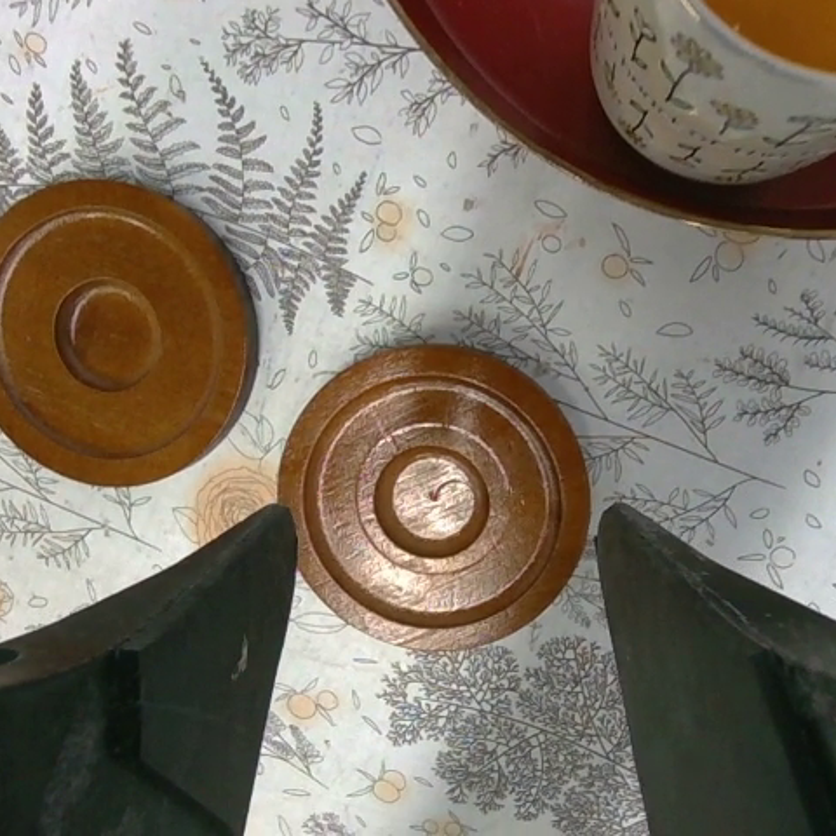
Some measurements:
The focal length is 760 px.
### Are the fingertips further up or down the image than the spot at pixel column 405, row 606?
up

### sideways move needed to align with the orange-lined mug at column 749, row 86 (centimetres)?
right: 5.7 centimeters

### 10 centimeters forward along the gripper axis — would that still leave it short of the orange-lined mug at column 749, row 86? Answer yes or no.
no

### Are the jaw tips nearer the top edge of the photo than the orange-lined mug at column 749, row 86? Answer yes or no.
no

